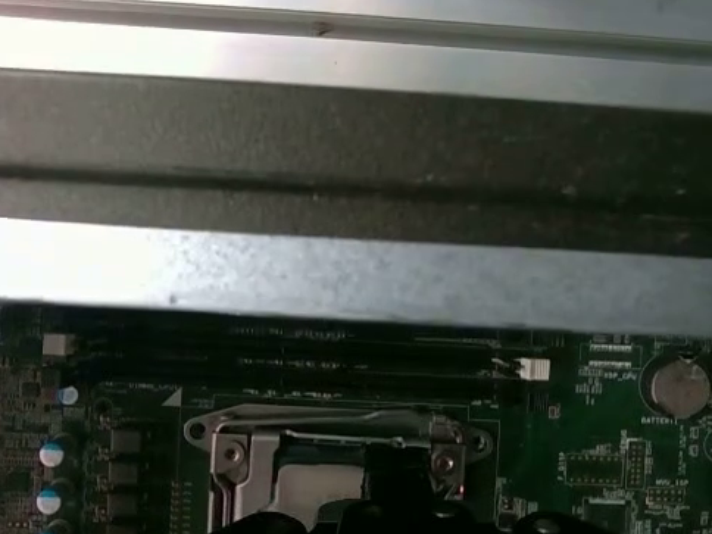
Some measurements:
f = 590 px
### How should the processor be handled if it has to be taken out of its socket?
Open the socket's metal frame first, then lift the chip straight up by its edges without touching its contacts.

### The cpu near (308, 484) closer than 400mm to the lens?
yes

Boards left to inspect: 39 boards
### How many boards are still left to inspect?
39 boards

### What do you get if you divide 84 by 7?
Dividing 84 by 7 gives 12.

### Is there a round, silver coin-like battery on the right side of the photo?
Yes, a round silver battery sits near the right edge.

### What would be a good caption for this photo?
A wrist camera's view of a green circuit board, partly hidden behind wide metal bars.

